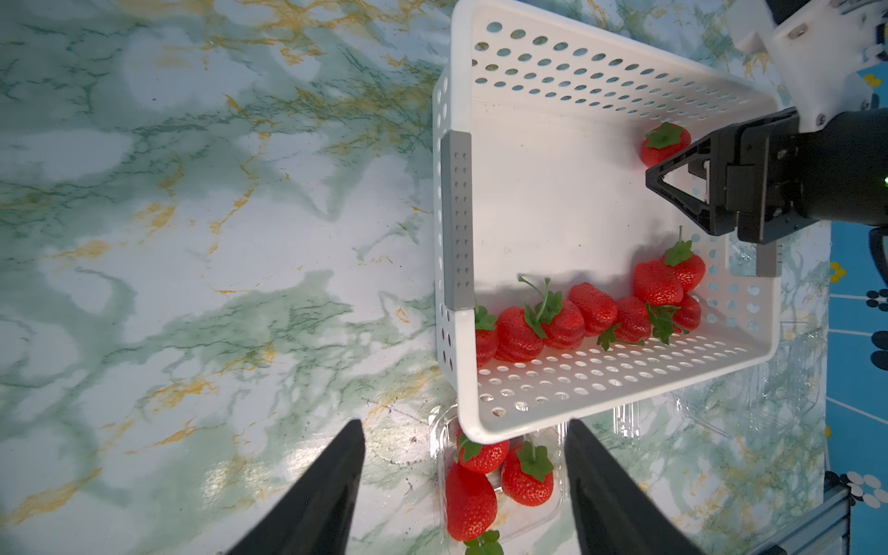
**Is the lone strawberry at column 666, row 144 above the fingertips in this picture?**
Yes.

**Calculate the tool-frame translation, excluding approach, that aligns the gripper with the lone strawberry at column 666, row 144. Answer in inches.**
Right by 7.4 inches and up by 2.0 inches.

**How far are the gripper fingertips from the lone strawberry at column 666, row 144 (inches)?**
About 12.0 inches.

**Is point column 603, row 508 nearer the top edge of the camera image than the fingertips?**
No.

